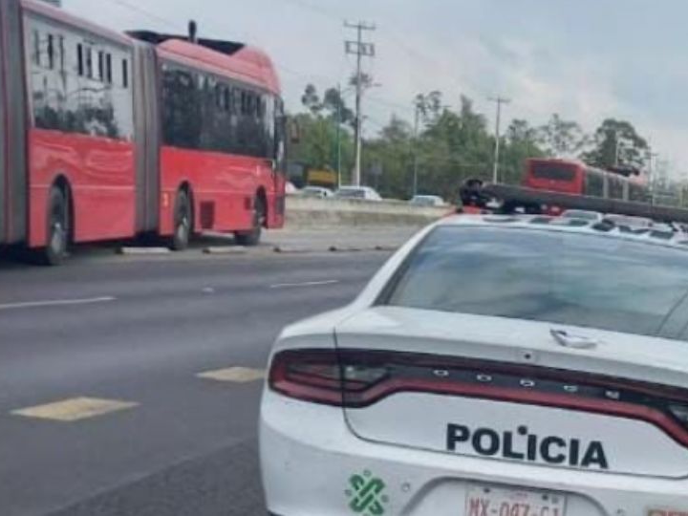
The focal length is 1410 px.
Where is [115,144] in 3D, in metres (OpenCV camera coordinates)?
(-3.71, -1.83, 23.03)

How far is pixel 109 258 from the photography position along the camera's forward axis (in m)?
24.4

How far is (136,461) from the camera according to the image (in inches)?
301

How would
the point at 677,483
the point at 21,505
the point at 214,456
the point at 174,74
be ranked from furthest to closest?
the point at 174,74, the point at 214,456, the point at 21,505, the point at 677,483

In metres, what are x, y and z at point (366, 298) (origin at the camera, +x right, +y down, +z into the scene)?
(0.09, 0.15, 5.37)

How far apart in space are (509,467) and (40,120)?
16271mm

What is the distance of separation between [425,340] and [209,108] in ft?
77.2

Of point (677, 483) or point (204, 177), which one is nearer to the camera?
point (677, 483)

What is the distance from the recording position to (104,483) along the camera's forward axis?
705 centimetres

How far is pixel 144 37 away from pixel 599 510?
75.1 feet

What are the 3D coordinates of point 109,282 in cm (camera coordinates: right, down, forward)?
(-318, 33, 1928)

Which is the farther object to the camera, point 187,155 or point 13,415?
point 187,155

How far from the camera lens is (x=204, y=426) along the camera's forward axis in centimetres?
891

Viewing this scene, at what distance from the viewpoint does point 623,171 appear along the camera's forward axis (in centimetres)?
6587

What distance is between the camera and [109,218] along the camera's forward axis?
2313 centimetres

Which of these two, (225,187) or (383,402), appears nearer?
(383,402)

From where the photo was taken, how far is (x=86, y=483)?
7.00 m

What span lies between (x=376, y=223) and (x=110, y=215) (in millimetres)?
41000

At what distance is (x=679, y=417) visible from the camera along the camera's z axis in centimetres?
432

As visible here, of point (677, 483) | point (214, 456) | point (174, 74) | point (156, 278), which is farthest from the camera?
point (174, 74)

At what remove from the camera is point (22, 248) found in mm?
20781

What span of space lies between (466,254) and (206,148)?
877 inches

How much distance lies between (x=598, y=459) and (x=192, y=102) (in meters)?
22.9
